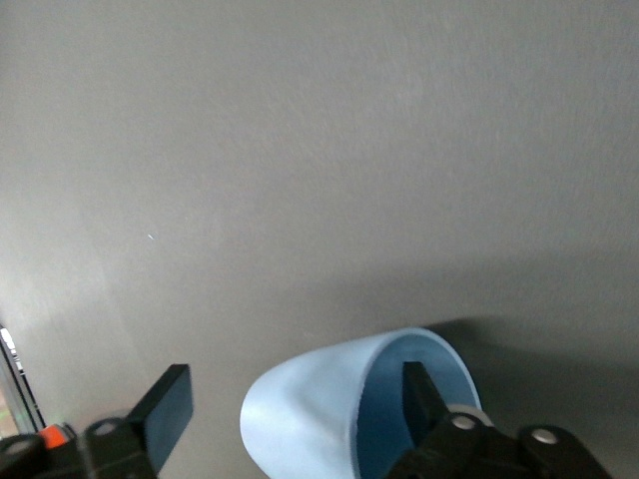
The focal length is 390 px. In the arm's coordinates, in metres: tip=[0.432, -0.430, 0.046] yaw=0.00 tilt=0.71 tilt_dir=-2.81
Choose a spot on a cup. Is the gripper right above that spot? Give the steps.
Cup: pixel (310, 424)
Spot straight below the gripper: (298, 390)
Gap right in the picture ≈ 0.018 m
Gap up in the picture ≈ 0.000 m
Picture right, in the arm's axes = (cos(yaw), sin(yaw)) = (cos(0.00), sin(0.00)) = (1.000, 0.000)
Picture up, in the arm's axes = (-sin(yaw), cos(yaw)) = (0.000, 1.000)
Move = gap right · picture right + gap up · picture up = 0.018 · (1.000, 0.000) + 0.000 · (0.000, 1.000) = (0.018, 0.000) m
Goal = tip + move = (0.432, -0.430) + (0.018, 0.000) = (0.450, -0.430) m
Distance to move = √(0.018² + 0.000²) = 0.018 m
Lined up (within 0.02 m)? 0.018 < 0.02, so yes
